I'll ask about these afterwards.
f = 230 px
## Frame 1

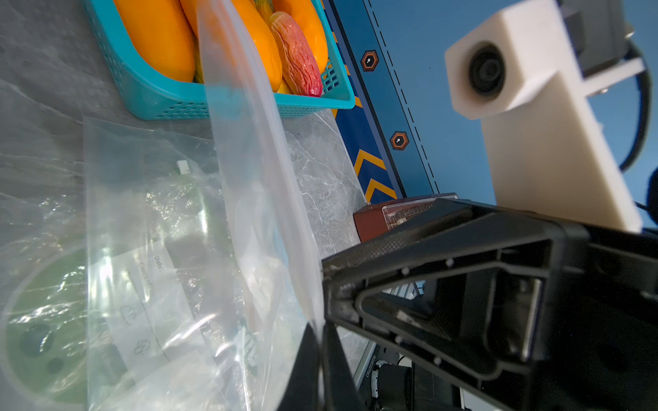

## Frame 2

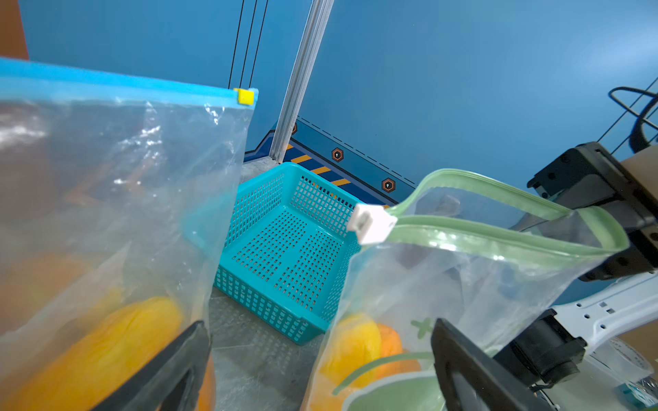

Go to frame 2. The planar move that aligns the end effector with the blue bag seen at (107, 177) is 0.097 metres left and 0.050 metres up.
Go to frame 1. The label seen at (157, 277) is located 0.190 metres from the end effector's fingertips.
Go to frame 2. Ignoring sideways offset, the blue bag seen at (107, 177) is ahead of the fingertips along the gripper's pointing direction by 0.035 metres.
